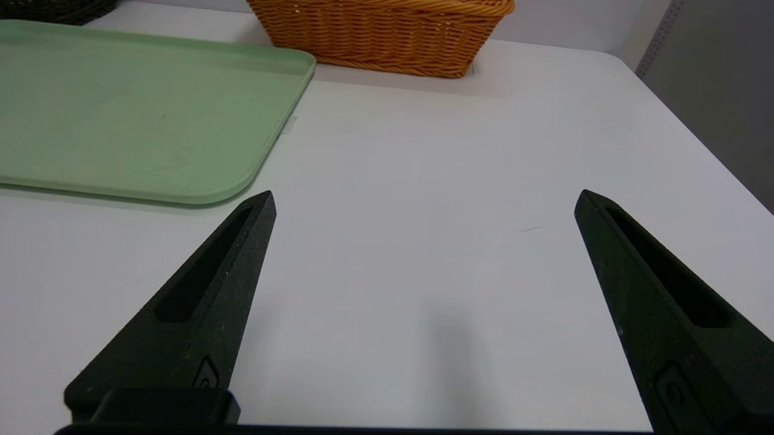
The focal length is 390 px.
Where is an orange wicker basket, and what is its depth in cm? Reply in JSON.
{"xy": [412, 37], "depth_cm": 41.4}
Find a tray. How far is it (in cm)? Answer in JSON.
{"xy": [143, 116], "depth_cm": 33.7}
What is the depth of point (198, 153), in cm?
30.3
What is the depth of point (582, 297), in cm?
23.1
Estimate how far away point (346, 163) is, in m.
0.313
